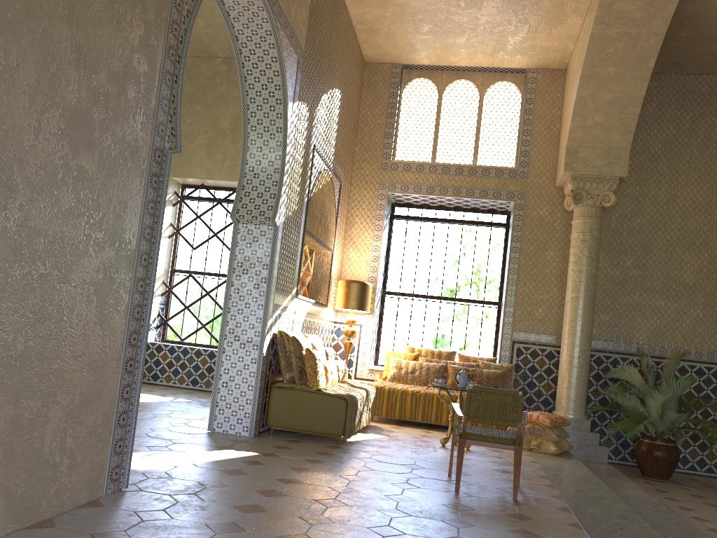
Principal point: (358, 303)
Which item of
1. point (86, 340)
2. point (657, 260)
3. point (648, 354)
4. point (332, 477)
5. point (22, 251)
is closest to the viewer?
point (22, 251)

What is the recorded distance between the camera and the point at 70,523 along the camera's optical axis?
14.9 ft

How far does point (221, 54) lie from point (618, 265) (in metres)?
10.3

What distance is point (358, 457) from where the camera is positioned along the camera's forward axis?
8.35 meters

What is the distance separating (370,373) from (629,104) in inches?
293

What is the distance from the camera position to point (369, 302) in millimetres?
13029

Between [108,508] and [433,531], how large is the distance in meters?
2.70

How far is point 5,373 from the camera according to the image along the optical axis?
3991mm

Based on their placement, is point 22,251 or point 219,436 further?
point 219,436

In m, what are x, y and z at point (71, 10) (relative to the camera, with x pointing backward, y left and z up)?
(-4.26, 1.97, 2.01)

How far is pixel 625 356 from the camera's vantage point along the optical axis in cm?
1293

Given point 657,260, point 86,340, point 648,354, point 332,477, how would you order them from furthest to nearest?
point 657,260 > point 648,354 > point 332,477 > point 86,340

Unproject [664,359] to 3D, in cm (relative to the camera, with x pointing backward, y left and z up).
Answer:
(-1280, -633, -114)

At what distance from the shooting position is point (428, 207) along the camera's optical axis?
14.8 m

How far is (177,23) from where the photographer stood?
5.69 m

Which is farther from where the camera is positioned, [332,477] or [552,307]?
[552,307]

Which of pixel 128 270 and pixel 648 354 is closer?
pixel 128 270

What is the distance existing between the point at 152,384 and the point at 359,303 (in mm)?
5505

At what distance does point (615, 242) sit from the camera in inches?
517

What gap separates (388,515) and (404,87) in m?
11.2

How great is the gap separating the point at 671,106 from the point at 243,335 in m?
10.4

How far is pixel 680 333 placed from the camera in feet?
42.0

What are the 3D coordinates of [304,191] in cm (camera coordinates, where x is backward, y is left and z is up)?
(-1044, 90, 189)
